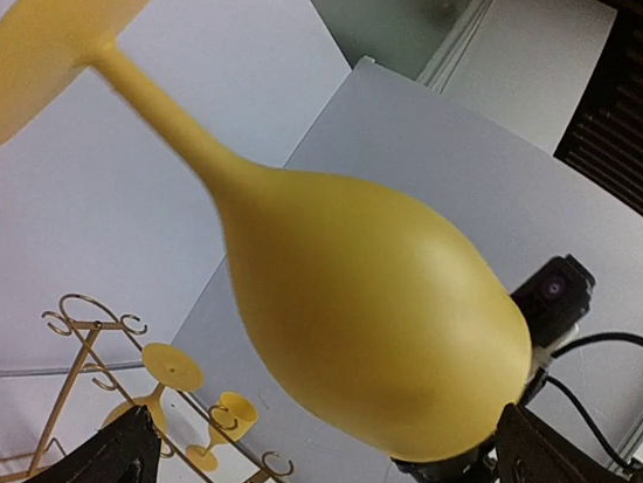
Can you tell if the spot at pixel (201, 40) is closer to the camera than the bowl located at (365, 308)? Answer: nope
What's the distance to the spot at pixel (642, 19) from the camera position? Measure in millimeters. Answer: about 1119 mm
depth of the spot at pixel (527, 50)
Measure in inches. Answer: about 53.4 in
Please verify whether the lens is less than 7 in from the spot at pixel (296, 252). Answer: yep
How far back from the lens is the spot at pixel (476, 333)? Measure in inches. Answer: about 4.6 in
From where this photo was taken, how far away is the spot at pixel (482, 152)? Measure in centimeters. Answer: about 84.0 cm
